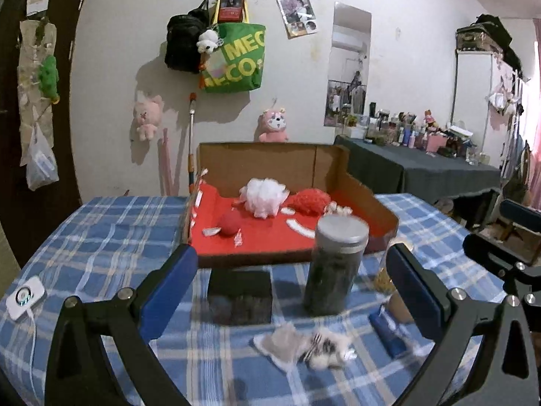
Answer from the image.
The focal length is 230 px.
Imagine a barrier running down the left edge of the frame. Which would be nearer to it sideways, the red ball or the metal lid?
The red ball.

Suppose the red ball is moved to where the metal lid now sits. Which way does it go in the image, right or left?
Right.

